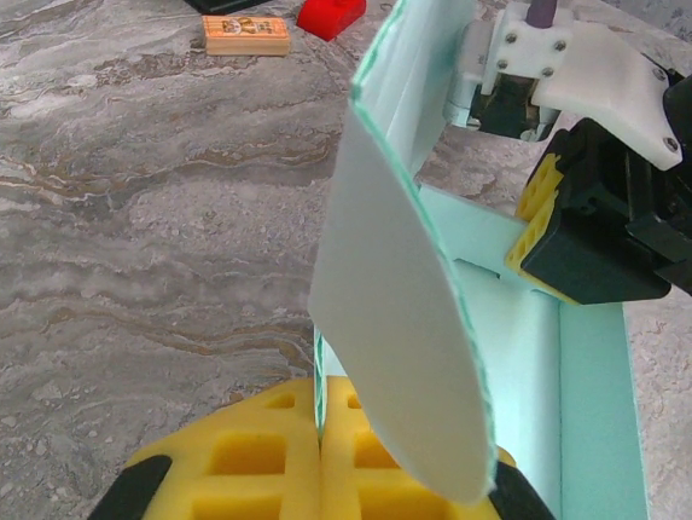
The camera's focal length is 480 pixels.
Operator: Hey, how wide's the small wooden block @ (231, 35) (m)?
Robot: 0.029 m.
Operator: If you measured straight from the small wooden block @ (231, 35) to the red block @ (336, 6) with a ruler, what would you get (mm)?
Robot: 94 mm.
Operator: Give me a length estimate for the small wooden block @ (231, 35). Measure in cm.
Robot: 6.0 cm.
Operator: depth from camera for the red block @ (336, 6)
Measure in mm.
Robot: 373 mm.
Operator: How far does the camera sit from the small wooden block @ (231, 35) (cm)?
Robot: 33.3 cm.
